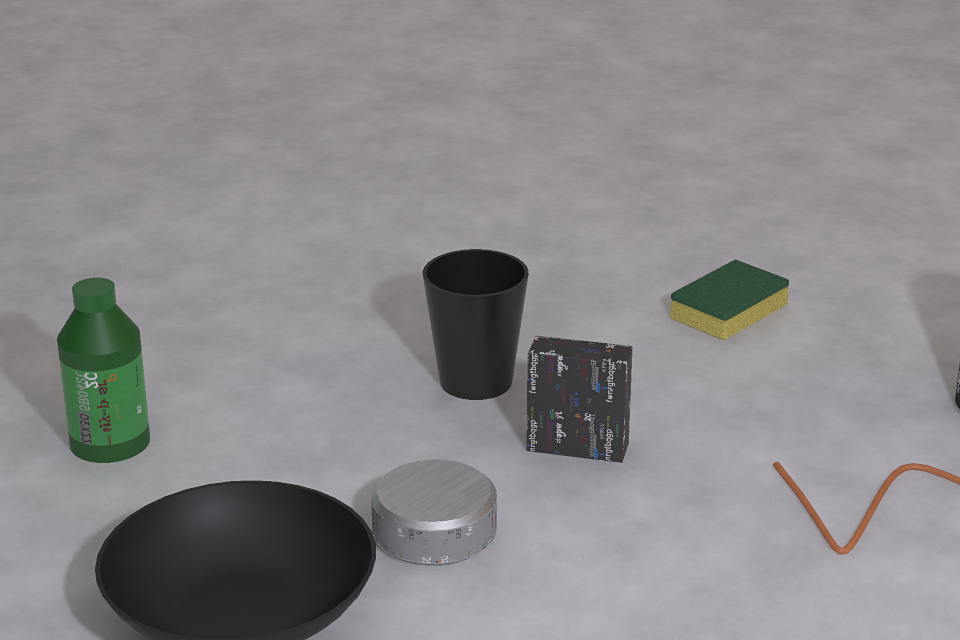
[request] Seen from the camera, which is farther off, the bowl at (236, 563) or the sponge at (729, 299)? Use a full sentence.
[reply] Given the bowl at (236, 563) and the sponge at (729, 299), the farther one from the lens is the sponge.
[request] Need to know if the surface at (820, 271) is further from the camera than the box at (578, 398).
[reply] Yes
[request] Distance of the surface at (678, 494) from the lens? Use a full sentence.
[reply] Looking through the camera, the surface at (678, 494) is about 4.5 feet away.
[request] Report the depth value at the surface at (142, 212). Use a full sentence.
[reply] From where the picture was taken, the surface at (142, 212) is about 5.8 feet away.
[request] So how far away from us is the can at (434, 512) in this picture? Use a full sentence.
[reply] Relative to the camera, the can at (434, 512) sits at a depth of 4.2 feet.
